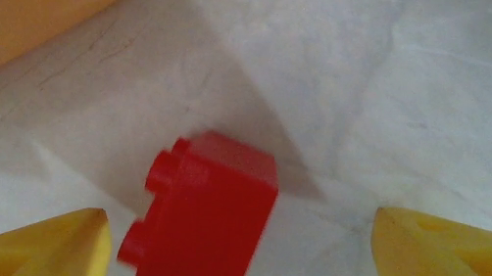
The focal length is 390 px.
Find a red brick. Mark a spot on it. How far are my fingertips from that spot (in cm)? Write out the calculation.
Where the fingertips would meet: pixel (240, 228), depth ≈ 9.3 cm
Red brick: pixel (203, 224), depth ≈ 7.2 cm
Ahead = object depth - fingertip depth = 7.2 - 9.3 = -2.1 cm
Right of the fingertips ≈ -0.7 cm
Down from the fingertips ≈ -0.9 cm
Total distance = sqrt(ahead^2 + right^2 + down^2) = sqrt((-2.1)^2 + (-0.7)^2 + (-0.9)^2) = 2.4 cm
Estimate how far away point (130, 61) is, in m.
0.10
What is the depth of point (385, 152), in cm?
9.9
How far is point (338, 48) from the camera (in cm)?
10.0
